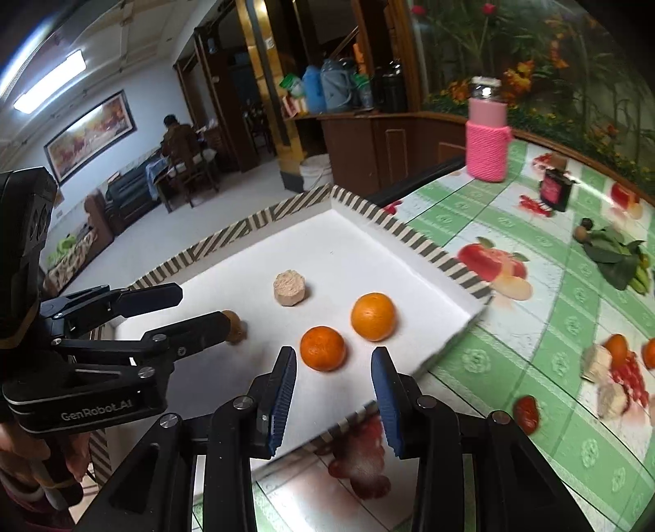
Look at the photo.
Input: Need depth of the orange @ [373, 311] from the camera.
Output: Roughly 16.7 cm from the viewpoint.
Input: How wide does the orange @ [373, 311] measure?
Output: I'd put it at 3.1 cm.
